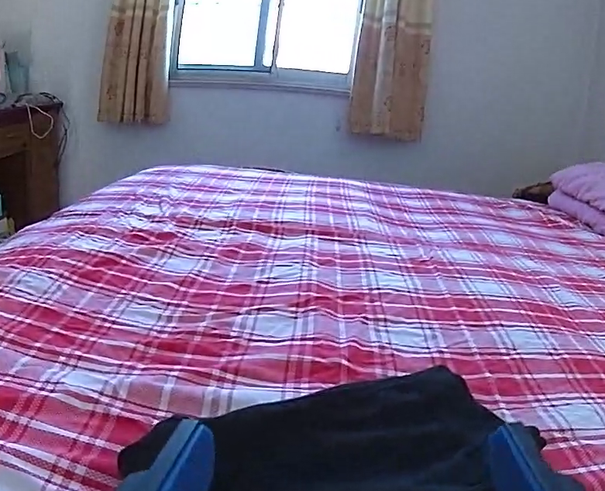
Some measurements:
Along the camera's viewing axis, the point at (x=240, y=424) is 31 centimeters out.
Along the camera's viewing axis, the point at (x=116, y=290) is 59 centimeters out.
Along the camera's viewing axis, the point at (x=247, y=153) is 239 centimeters out.
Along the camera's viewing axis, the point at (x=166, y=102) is 227 centimeters out.
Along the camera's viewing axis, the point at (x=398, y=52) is 210 centimeters out.
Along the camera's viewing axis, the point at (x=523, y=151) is 229 centimeters out.
